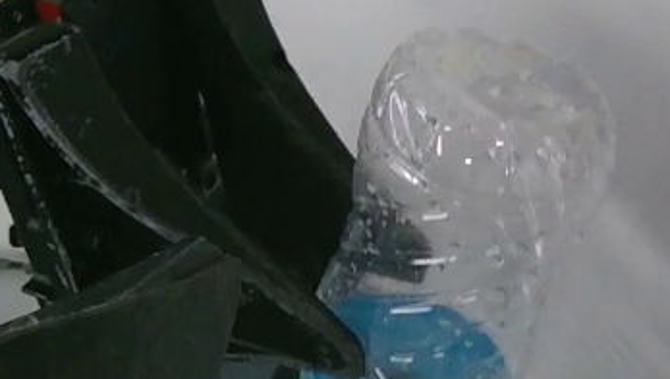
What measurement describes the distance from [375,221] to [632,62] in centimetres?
18.4

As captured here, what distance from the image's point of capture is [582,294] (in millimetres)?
372

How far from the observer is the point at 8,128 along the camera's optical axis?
22.0cm

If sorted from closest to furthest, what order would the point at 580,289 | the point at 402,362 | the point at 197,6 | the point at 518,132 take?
1. the point at 518,132
2. the point at 402,362
3. the point at 197,6
4. the point at 580,289

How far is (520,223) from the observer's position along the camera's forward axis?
0.708ft

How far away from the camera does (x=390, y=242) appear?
22.7 cm

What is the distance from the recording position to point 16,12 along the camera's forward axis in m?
0.229

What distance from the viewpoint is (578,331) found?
1.222 ft

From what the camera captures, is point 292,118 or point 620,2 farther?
point 620,2

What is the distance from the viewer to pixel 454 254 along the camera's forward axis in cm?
22.1

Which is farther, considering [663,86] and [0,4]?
[663,86]

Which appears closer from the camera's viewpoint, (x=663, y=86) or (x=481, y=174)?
(x=481, y=174)

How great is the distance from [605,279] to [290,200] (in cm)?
16.4

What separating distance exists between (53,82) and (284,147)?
0.249 ft

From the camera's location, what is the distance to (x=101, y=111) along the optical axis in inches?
8.52

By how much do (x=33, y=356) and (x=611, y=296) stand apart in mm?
306

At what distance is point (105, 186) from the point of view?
0.711 ft

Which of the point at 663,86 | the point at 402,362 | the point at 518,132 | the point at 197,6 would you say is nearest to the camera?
the point at 518,132

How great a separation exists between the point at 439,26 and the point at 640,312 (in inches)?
7.76

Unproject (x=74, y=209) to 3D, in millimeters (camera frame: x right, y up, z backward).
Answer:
(-67, -5, -236)

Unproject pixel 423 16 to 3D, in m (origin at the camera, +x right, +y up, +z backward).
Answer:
(0.051, 0.098, -0.469)

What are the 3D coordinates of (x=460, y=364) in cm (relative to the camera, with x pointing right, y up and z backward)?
(3.5, -4.8, -23.0)

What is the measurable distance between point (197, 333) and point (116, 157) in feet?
0.304
